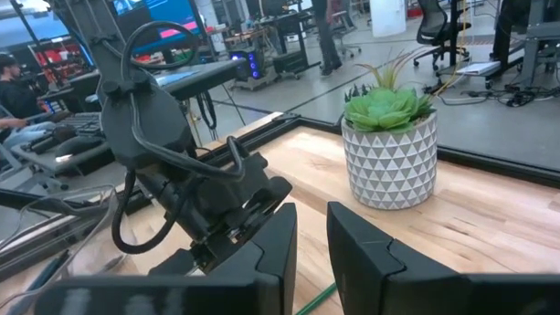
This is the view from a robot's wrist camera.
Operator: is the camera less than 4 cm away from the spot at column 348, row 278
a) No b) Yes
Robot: a
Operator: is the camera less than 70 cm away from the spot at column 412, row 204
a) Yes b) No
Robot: a
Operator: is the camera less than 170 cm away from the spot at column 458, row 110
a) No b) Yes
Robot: a
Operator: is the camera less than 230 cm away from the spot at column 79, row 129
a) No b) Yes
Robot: b
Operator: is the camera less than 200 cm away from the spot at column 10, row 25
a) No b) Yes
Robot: a
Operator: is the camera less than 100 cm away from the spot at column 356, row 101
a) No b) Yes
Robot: b
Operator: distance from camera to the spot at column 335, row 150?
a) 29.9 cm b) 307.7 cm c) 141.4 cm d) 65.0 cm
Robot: d
